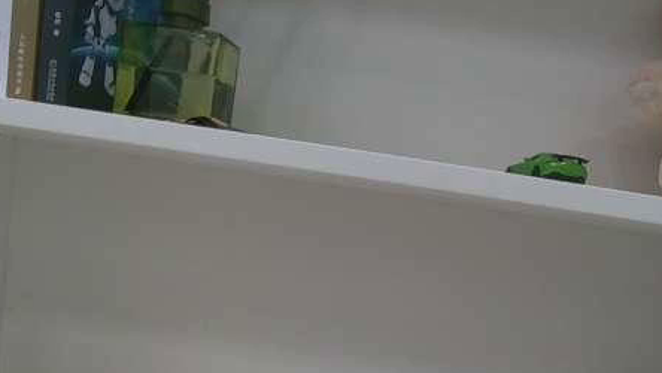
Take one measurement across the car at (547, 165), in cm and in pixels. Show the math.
True size ≈ 5.1 cm
Edges: (519, 161), (588, 171)
Size in pixels = √((588 - 519)² + (171 - 161)²) = 70 px
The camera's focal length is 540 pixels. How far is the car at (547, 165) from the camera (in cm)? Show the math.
Distance from the camera = focal length · true size / size in pixels = 540 · 5.1 / 70 = 39.3 cm
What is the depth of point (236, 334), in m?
0.565
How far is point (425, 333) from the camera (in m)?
0.561
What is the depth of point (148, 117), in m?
0.441
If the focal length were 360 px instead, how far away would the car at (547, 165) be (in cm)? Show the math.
Distance from the camera = focal length · true size / size in pixels = 360 · 5.1 / 70 = 26.2 cm
